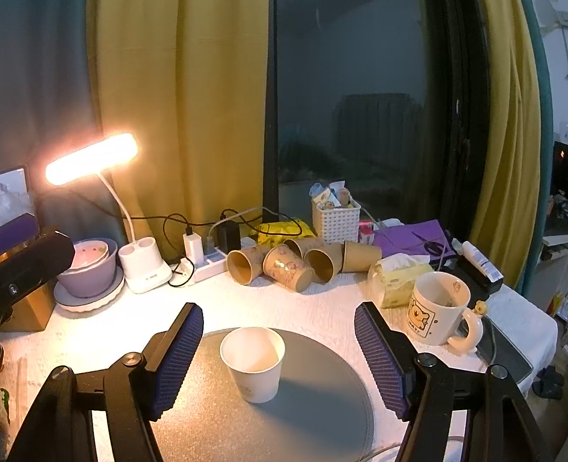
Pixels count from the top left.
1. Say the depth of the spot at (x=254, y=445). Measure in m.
Roughly 0.23m
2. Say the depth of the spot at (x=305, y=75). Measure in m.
Roughly 0.71m
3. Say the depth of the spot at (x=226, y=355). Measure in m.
Roughly 0.27m
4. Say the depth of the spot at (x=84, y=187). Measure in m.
Roughly 0.45m
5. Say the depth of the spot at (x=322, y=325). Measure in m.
Roughly 0.42m
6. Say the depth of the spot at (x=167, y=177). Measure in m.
Roughly 0.53m
